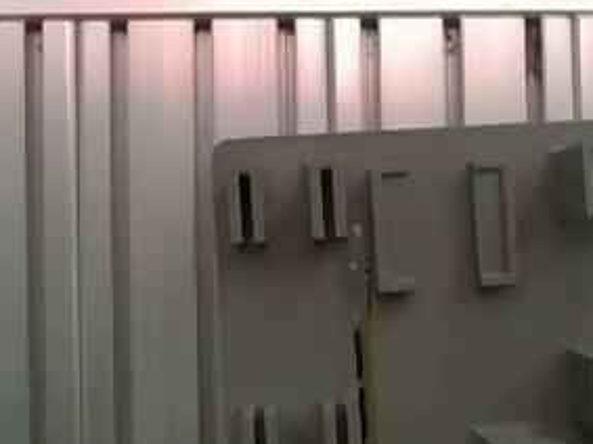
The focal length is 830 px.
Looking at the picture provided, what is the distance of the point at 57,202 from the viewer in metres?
0.394

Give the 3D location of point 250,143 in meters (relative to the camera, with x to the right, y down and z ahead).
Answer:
(-0.021, -0.036, 0.388)

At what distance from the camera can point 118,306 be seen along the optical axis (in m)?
0.395

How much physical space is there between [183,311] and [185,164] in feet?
0.227

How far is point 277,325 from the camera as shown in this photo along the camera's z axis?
0.385 meters

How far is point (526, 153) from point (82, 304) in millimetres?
220

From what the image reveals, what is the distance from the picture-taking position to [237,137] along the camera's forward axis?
0.396 metres

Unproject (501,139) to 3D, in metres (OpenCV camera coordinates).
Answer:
(0.097, -0.039, 0.389)

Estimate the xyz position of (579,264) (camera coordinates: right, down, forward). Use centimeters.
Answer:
(13.3, 2.0, 38.5)

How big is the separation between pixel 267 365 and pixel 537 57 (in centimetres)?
19.7

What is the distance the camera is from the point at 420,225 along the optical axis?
15.14 inches

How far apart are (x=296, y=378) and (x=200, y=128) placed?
0.415 ft

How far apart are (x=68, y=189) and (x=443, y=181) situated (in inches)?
6.92

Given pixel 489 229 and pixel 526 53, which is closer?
pixel 489 229

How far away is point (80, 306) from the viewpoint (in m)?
0.393

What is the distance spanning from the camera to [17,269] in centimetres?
39.3

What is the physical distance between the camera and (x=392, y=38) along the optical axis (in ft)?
1.307

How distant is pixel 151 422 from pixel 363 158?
0.158 m

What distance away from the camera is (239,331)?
38.5cm
